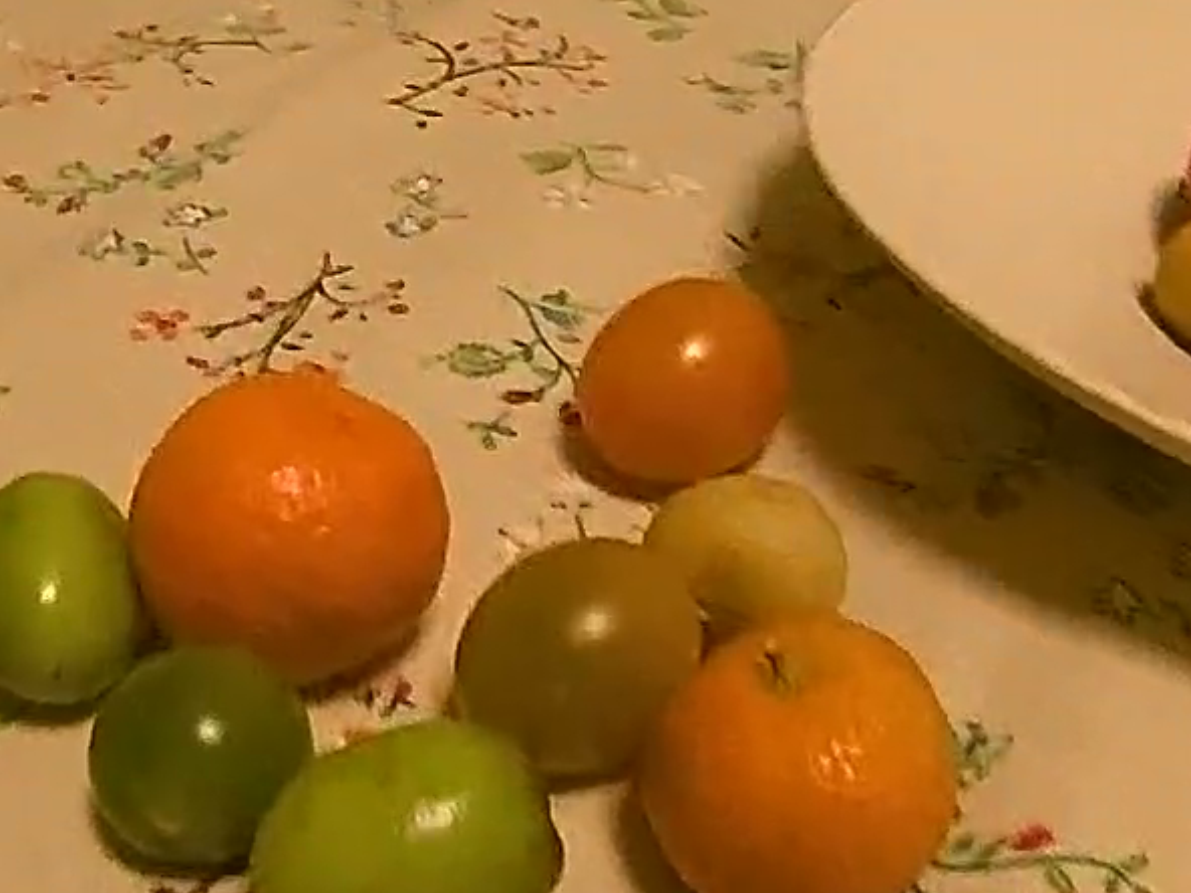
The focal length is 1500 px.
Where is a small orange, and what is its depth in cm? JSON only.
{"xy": [284, 505], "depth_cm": 18.4}
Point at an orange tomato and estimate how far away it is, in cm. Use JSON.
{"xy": [687, 377], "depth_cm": 21.5}
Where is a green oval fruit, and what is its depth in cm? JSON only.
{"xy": [407, 849], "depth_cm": 16.0}
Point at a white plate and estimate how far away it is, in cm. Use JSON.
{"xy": [998, 115], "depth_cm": 26.0}
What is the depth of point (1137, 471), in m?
0.217
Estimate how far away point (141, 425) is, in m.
0.248
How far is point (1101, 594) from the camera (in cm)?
19.9
